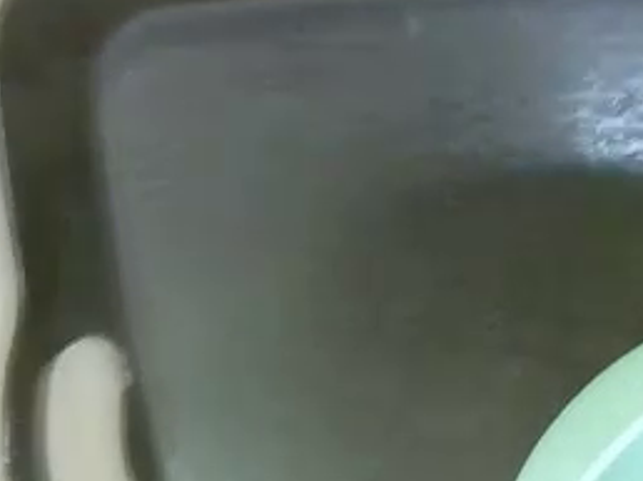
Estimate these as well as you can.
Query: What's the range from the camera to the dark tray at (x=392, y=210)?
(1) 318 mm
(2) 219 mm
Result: 2
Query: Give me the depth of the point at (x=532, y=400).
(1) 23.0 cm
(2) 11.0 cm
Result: 1
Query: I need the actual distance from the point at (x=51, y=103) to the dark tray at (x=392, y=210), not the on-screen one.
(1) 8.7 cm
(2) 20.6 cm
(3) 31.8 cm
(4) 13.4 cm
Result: 1
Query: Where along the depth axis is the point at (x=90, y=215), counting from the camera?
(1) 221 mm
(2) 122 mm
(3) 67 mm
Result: 1
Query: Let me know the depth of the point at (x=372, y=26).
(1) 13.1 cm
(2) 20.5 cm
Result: 2
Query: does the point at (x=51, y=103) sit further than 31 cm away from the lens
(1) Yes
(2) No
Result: 2
